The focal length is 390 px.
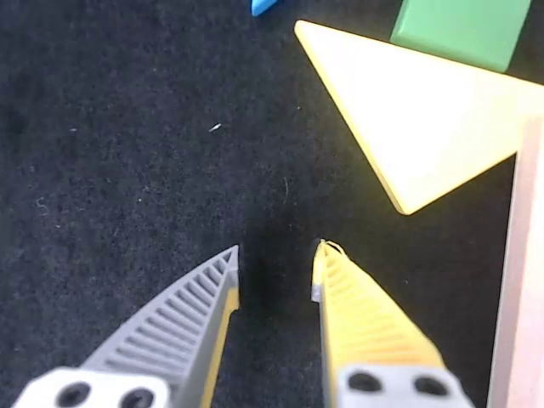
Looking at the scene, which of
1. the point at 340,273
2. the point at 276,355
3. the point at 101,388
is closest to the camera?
the point at 101,388

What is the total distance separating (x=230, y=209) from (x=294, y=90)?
1.74 inches

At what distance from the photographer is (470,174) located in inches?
4.60

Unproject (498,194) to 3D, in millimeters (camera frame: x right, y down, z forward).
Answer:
(76, -2, 125)

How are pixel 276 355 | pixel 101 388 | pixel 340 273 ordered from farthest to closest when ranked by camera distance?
1. pixel 276 355
2. pixel 340 273
3. pixel 101 388

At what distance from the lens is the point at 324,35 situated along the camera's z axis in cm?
11.5

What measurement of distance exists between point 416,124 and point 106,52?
100 millimetres

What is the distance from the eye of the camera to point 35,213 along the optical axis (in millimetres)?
132

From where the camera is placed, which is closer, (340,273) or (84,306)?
(340,273)

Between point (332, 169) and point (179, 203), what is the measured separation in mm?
52

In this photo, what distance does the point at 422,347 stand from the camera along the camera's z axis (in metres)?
0.08

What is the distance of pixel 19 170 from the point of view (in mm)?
131

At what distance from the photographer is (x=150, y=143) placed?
12.8cm

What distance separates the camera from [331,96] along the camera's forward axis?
125 millimetres

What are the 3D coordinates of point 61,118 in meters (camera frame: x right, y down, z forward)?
(-0.067, -0.027, 0.129)

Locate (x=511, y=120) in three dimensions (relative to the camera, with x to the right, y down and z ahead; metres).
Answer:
(0.073, -0.023, 0.115)

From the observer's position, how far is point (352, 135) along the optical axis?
12.5cm

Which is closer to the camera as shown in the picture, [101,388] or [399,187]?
[101,388]

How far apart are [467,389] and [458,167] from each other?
0.08m

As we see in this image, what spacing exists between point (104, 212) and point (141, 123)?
1.29 inches

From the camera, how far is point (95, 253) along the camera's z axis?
5.21 inches

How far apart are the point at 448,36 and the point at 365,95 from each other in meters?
0.03
